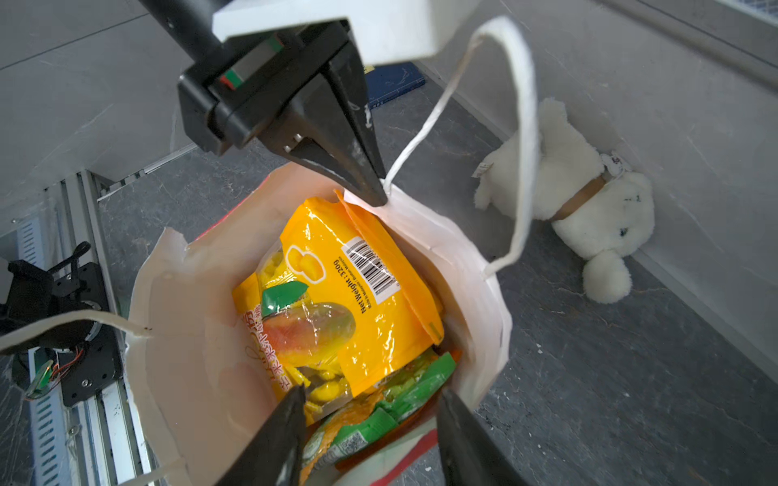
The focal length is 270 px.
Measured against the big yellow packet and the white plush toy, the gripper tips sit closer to the big yellow packet.
